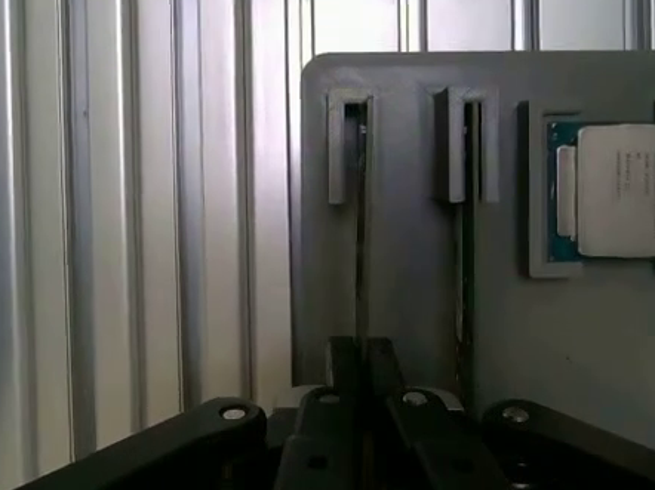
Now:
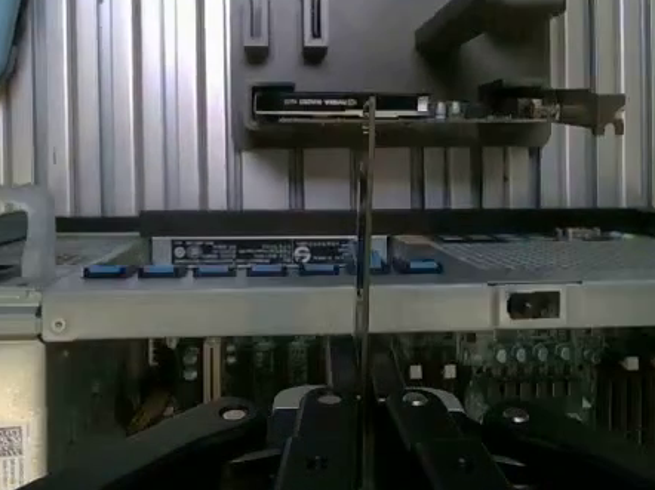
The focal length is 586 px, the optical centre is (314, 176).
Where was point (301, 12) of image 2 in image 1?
hidden
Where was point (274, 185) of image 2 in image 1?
out of view
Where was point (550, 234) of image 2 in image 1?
out of view
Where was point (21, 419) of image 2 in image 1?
out of view
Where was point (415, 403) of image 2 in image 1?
on the gripper
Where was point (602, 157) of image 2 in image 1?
out of view
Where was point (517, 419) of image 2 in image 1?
on the gripper
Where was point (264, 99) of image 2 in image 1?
out of view
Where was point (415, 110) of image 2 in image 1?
out of view
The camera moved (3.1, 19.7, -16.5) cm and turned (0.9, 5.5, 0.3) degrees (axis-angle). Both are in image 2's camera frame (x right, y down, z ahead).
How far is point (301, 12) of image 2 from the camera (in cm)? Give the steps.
In image 1: hidden, so can't triangulate
Estimated depth ≈ 36.4 cm
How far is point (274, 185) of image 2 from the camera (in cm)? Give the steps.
In image 1: out of view, so can't triangulate
Estimated depth ≈ 37.1 cm
